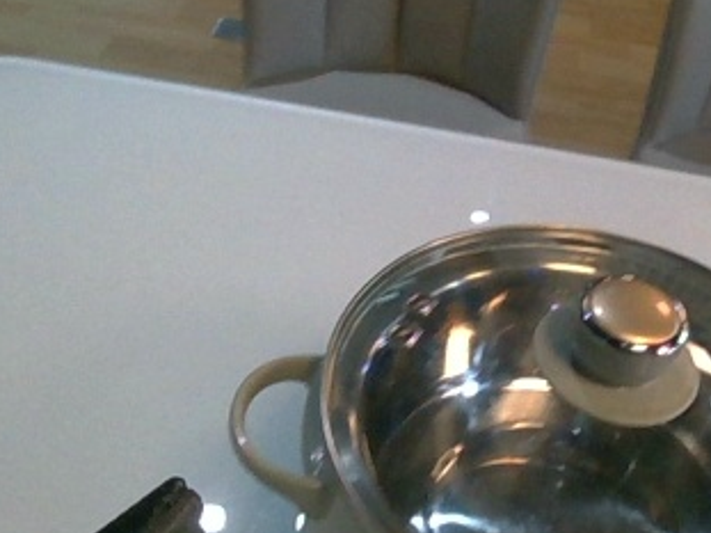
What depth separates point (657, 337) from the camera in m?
0.33

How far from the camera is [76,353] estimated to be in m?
0.58

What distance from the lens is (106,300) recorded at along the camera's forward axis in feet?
2.05

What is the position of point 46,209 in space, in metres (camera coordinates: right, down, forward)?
(-0.218, -0.040, 0.695)

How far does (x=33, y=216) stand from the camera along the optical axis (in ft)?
2.26

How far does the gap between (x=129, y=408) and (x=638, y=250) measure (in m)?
0.30

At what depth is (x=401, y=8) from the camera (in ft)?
4.86

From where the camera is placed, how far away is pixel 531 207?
29.40 inches

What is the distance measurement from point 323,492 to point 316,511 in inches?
0.41

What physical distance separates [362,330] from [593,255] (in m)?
0.13

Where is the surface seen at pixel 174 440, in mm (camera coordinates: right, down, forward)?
(-101, 99, 533)

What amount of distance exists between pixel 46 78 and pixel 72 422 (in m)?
0.40

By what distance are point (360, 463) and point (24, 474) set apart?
0.777ft

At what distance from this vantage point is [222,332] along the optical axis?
0.61 metres

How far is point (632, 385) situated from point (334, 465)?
0.387 feet

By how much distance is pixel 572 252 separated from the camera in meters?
0.45

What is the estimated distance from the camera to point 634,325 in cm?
33.1

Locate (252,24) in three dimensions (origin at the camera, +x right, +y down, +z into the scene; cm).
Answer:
(-14.7, -35.8, 141.5)
